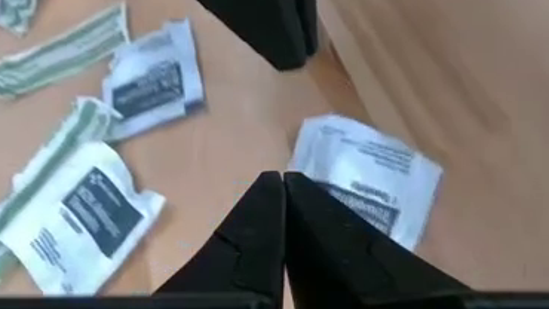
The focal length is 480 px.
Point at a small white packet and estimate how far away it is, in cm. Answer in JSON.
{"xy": [373, 173], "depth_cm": 16.0}
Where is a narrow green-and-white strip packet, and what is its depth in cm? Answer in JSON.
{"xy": [27, 70], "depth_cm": 26.0}
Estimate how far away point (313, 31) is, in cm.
17.3
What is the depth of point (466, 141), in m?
0.158
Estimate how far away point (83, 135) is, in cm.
21.6
